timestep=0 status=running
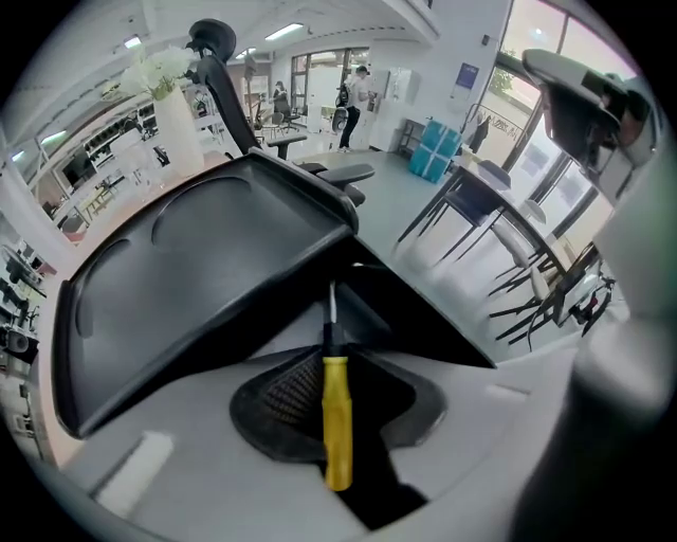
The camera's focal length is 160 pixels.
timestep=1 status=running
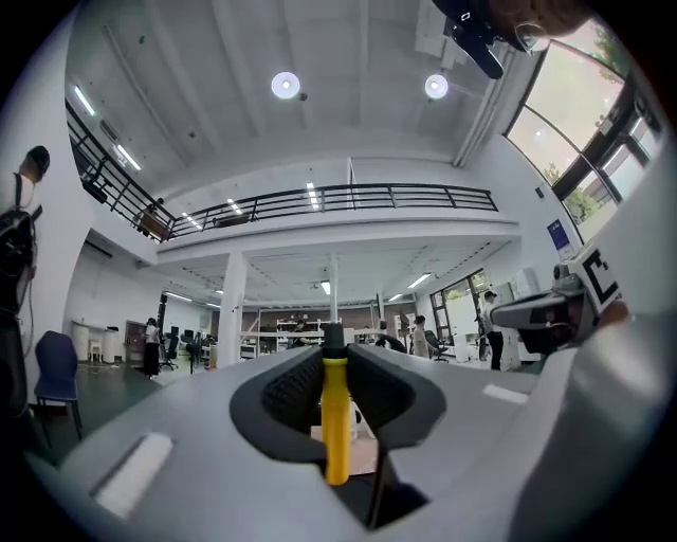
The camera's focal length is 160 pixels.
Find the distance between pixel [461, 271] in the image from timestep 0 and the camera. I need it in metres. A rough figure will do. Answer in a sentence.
Looking through the camera, pixel [461, 271] in the image from timestep 0 is about 1.3 m away.
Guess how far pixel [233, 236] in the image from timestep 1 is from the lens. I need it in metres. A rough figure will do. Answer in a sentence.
From the lens, pixel [233, 236] in the image from timestep 1 is about 2.3 m away.
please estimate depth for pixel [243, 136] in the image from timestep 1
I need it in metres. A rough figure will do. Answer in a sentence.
Pixel [243, 136] in the image from timestep 1 lies at roughly 3.6 m from the camera.
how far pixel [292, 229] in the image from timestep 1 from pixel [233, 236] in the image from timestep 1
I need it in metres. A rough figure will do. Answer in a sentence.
distance from pixel [292, 229] in the image from timestep 1 to pixel [233, 236] in the image from timestep 1 is roughly 1.0 m
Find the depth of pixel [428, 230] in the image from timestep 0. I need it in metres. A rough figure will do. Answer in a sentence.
From where the picture was taken, pixel [428, 230] in the image from timestep 0 is about 1.5 m away.
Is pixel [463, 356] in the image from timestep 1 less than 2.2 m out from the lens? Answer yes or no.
no
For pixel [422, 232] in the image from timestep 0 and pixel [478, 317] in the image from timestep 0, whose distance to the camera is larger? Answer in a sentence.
In terms of distance to the camera, between pixel [422, 232] in the image from timestep 0 and pixel [478, 317] in the image from timestep 0 the larger belongs to pixel [422, 232] in the image from timestep 0.
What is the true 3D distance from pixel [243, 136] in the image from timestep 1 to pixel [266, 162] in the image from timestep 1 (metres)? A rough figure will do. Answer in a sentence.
The actual distance between pixel [243, 136] in the image from timestep 1 and pixel [266, 162] in the image from timestep 1 is close to 1.7 m.
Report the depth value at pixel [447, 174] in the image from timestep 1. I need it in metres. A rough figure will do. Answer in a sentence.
From where the picture was taken, pixel [447, 174] in the image from timestep 1 is about 3.3 m away.
